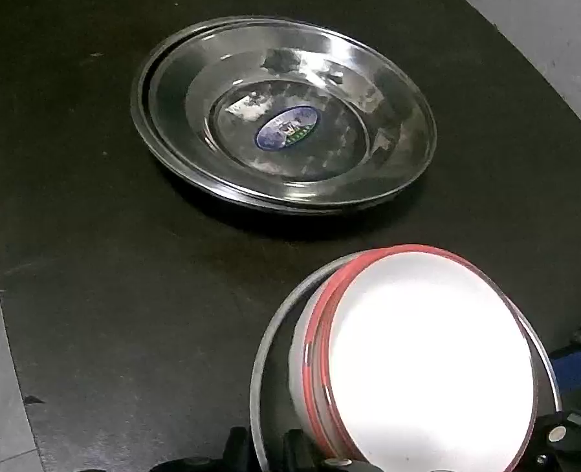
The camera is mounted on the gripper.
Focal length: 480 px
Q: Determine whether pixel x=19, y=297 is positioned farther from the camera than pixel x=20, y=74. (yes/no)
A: No.
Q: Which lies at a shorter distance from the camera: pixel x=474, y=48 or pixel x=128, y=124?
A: Pixel x=128, y=124.
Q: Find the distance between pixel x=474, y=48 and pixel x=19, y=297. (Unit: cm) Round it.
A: About 42 centimeters.
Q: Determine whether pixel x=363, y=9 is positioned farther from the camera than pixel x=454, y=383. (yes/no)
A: Yes.
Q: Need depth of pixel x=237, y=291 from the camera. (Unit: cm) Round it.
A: About 21 centimeters.
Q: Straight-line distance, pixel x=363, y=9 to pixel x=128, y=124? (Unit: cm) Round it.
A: About 25 centimeters.
